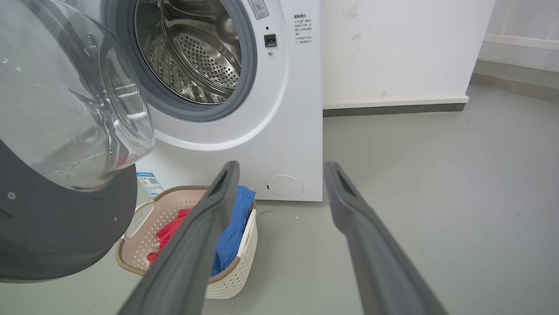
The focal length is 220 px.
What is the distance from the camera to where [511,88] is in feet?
3.535

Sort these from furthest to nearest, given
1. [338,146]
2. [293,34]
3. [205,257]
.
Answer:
[338,146] > [293,34] > [205,257]

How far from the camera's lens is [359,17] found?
2.802 feet

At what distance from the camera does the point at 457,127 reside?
89.9cm

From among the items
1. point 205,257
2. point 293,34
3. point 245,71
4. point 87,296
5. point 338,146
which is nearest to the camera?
point 205,257

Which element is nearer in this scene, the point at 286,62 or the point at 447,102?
the point at 286,62

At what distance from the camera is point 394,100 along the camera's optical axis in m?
1.015

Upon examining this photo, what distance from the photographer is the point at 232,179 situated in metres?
0.100

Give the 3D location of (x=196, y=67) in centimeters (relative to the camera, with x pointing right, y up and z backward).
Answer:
(-31.7, 34.7, -84.3)

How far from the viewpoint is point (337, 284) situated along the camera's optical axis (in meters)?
0.499

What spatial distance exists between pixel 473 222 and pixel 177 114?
0.843 meters

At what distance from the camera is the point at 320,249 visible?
1.882 feet

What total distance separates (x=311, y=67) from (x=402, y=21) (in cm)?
69.7

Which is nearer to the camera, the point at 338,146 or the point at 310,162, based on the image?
the point at 310,162

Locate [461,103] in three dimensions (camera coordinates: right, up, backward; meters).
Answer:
(0.855, 0.243, -0.974)

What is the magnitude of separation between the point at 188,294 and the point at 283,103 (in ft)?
1.453

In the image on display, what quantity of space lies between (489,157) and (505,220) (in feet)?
0.950

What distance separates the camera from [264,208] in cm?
70.4

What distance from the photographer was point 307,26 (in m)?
0.375

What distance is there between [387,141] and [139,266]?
0.939m

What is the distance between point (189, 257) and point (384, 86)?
3.663ft

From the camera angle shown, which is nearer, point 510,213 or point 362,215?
point 362,215

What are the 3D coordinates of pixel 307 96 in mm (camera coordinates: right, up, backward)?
(63, 124, -455)
